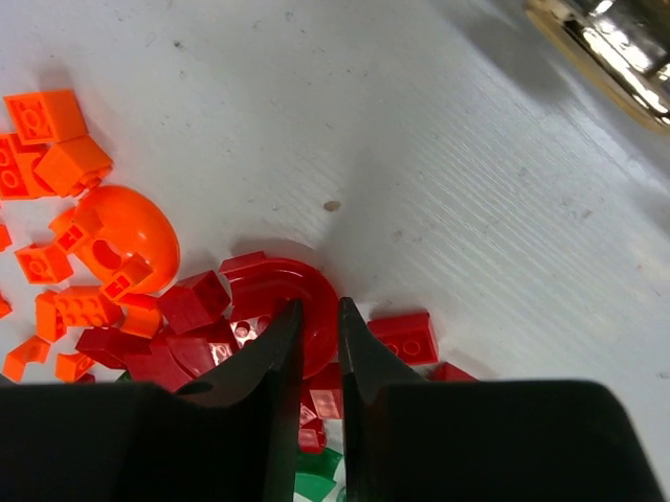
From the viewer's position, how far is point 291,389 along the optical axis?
0.321 feet

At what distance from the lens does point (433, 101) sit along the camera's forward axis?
0.396ft

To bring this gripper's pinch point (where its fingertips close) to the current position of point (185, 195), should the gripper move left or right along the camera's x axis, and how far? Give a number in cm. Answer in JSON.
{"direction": "left", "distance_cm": 5.1}

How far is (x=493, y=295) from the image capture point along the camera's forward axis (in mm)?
143

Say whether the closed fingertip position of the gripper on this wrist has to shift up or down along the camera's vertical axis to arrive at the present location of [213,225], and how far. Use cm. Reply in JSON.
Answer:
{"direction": "up", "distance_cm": 3.0}

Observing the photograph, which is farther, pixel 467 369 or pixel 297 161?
pixel 467 369

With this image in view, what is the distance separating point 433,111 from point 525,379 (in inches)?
4.10

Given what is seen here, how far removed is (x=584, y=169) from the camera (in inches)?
4.72

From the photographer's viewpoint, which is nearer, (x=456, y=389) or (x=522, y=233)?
(x=456, y=389)

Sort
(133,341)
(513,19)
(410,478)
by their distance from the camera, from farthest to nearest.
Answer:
(133,341)
(513,19)
(410,478)

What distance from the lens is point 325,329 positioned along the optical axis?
15.0cm

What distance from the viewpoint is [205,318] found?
157mm

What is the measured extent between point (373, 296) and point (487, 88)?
0.079 m

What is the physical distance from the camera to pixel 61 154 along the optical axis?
0.139 meters

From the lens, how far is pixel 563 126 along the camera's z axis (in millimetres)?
116

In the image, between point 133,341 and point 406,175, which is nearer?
point 406,175

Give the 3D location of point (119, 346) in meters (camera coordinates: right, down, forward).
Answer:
(-0.094, 0.040, 0.178)

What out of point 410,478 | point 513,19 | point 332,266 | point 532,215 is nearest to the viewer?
point 410,478

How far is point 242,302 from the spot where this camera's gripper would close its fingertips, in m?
0.030

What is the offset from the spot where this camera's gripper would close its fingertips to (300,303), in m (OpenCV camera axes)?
(-0.007, -0.003, -0.012)

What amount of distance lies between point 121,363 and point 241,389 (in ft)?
0.450

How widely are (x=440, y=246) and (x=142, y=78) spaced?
0.374ft

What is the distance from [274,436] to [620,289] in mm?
121

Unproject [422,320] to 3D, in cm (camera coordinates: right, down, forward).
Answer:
(3.1, 2.4, 14.9)

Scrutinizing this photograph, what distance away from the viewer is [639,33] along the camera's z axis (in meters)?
0.074

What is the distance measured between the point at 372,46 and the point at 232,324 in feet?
0.340

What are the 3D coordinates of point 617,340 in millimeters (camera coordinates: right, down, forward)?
(96, 30, 141)
